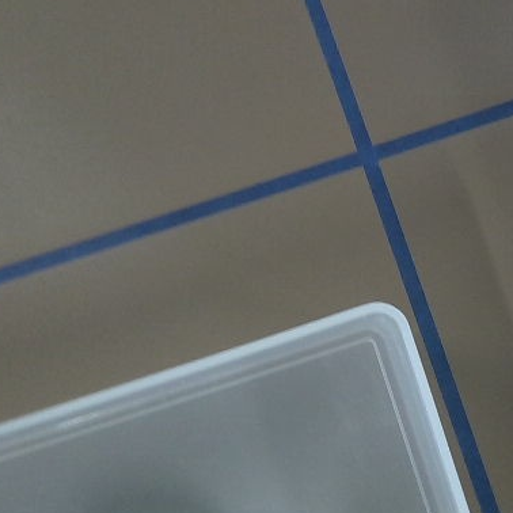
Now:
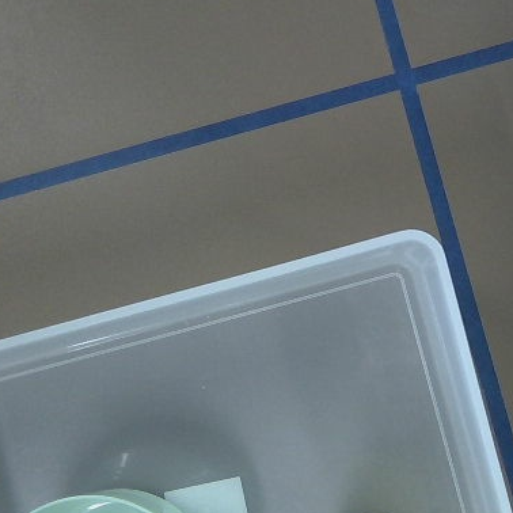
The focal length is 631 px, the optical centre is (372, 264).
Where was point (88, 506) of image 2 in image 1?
out of view
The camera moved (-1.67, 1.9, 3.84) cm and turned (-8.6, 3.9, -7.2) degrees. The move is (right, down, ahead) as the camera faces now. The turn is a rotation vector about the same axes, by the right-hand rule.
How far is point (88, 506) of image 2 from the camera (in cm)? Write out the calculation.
In image 1: out of view, so can't triangulate
Depth by eye ≈ 36.0 cm
